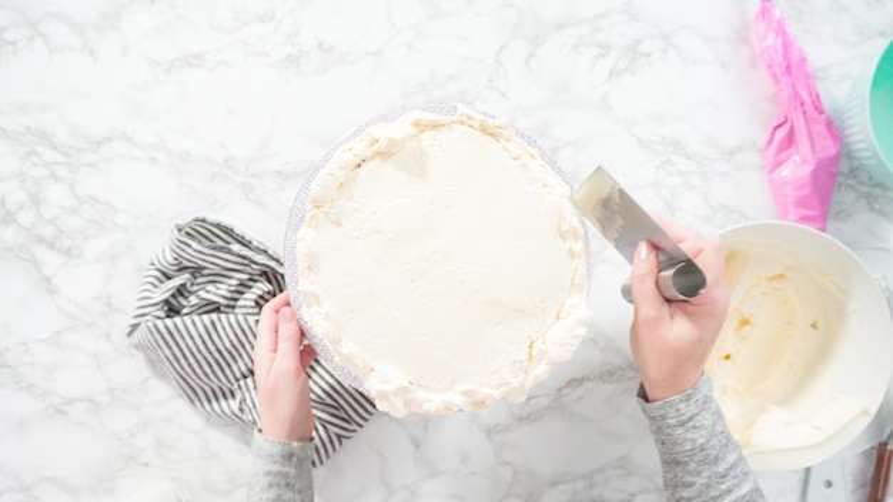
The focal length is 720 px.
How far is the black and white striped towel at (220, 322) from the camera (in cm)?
85.0
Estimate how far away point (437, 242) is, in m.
0.690
